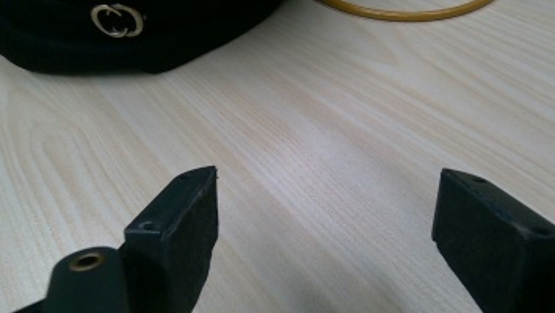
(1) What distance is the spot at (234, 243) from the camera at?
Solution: 5.5 inches
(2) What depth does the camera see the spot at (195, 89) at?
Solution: 7.6 inches
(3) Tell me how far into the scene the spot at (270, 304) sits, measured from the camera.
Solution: 4.9 inches
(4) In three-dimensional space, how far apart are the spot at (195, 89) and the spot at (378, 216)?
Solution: 4.7 inches
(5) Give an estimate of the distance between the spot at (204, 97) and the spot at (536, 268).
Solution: 6.4 inches
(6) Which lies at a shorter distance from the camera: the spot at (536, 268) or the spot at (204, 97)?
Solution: the spot at (536, 268)
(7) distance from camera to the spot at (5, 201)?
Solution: 6.4 inches
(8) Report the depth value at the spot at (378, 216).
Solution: 5.6 inches
